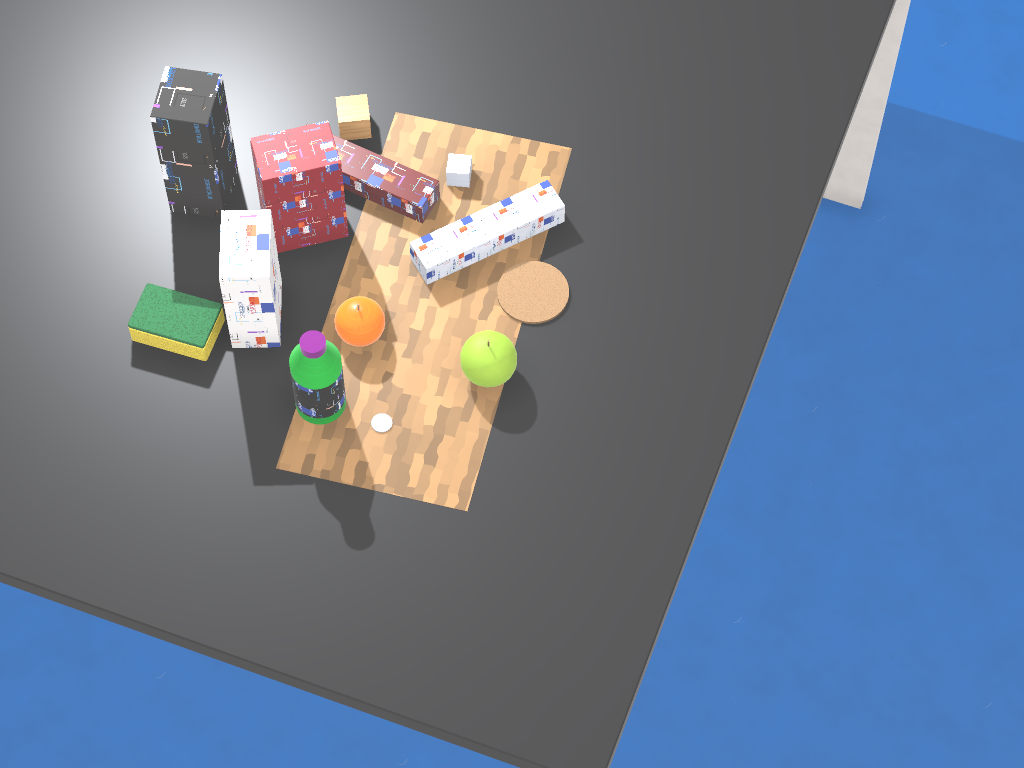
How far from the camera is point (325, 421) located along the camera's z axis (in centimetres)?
279.4

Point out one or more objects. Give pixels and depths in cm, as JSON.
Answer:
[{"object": "box", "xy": [194, 141], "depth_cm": 280.3}]

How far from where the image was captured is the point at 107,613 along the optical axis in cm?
268.4

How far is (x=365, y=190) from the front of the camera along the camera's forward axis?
2.941 metres

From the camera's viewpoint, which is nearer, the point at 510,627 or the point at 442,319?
the point at 510,627

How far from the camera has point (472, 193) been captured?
2.963 metres

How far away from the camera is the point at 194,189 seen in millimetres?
2894

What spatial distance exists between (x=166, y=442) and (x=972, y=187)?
150.9 centimetres

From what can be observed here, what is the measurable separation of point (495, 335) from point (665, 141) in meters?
0.391

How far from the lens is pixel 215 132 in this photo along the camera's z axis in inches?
110.88

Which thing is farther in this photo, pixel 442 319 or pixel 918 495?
pixel 918 495

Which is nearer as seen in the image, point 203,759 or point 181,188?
point 181,188

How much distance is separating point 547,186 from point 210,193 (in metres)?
0.413

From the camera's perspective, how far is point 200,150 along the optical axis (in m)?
2.818

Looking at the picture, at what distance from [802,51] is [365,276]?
25.81 inches

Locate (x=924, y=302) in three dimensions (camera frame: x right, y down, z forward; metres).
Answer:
(0.628, -0.124, 3.609)

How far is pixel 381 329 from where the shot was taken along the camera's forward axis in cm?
282.6

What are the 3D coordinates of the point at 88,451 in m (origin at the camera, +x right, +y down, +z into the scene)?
(-0.497, 0.079, 2.780)
